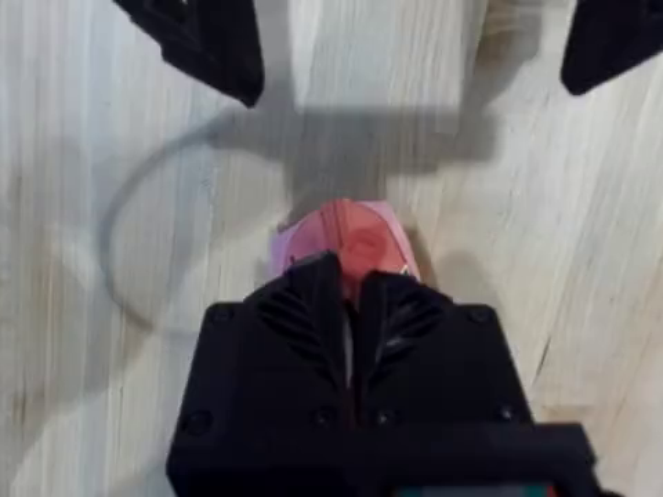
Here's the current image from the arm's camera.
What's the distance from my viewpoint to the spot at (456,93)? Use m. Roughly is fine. I'd estimate 0.29 metres.
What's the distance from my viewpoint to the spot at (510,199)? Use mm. About 307 millimetres from the camera.
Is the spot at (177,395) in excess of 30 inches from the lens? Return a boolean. False
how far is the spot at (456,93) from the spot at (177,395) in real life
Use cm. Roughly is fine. roughly 26 centimetres
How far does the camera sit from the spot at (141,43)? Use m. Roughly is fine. Looks like 0.28 metres.
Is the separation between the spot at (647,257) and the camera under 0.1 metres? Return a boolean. False
